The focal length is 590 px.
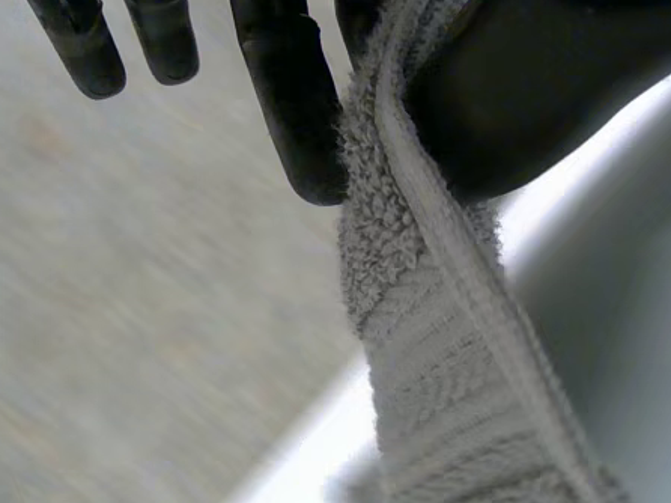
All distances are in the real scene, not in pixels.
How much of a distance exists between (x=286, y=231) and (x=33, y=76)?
0.987 feet

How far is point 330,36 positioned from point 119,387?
0.45 metres

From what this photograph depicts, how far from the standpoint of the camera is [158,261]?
624 millimetres

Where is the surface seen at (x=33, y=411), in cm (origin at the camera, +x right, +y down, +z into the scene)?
(-29.7, 15.8, 58.6)

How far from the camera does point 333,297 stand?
0.67 meters

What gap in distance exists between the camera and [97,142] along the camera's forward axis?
24.10 inches

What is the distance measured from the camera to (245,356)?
2.113 feet

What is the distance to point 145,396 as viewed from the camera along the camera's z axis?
2.017 feet

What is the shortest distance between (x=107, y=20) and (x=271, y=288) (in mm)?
332

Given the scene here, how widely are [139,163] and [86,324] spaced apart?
17.4cm

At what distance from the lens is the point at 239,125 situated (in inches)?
25.72

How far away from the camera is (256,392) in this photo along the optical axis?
2.117ft

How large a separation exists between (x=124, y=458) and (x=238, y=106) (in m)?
0.39

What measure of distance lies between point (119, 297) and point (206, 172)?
159 millimetres

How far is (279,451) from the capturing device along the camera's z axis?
0.64 meters

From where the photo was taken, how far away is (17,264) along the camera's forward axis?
587 millimetres

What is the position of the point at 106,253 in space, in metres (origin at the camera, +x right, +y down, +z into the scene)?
(-0.235, 0.002, 0.610)

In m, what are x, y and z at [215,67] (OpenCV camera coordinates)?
(-0.131, -0.202, 0.649)
